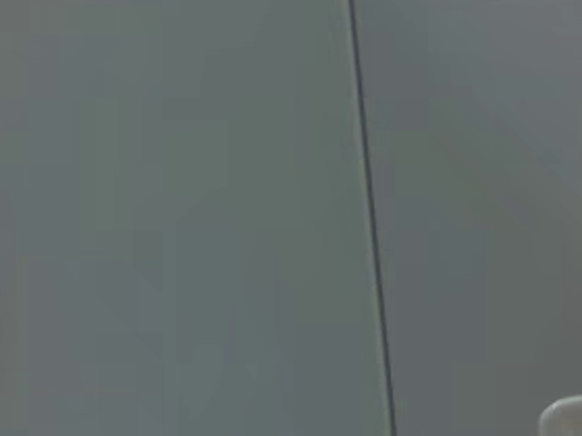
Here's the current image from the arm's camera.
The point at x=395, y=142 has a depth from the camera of 0.575 metres.
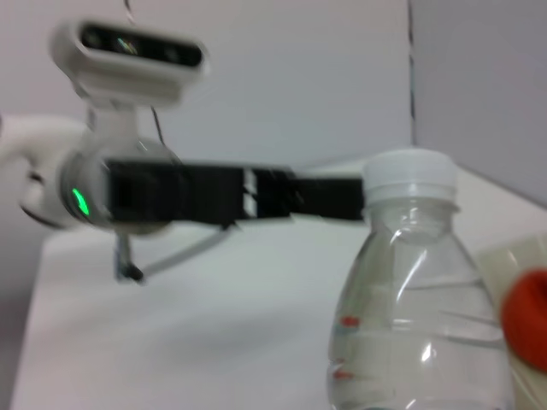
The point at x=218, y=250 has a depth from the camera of 0.642 metres.
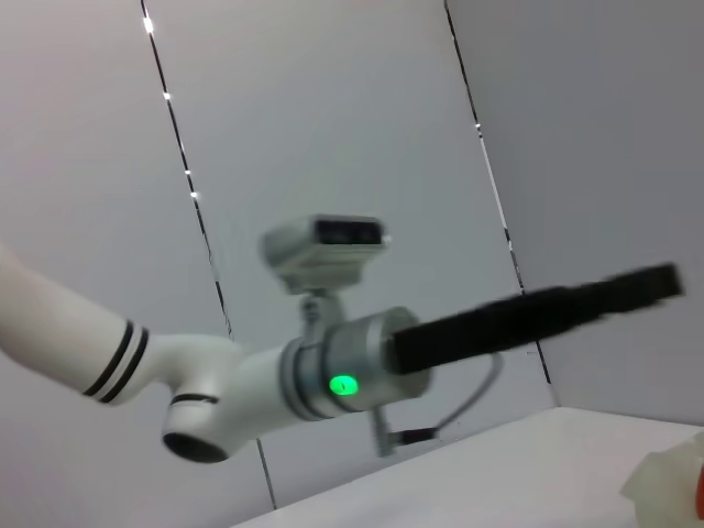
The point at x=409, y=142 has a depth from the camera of 0.922 metres.
